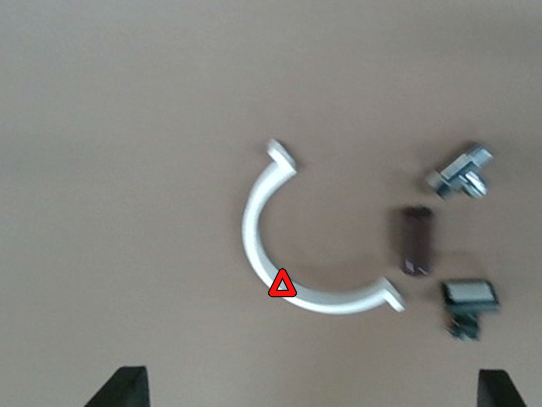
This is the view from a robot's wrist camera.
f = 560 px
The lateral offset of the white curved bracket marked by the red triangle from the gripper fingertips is 5.3 centimetres left.
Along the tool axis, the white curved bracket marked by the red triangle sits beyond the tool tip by 36.7 centimetres.
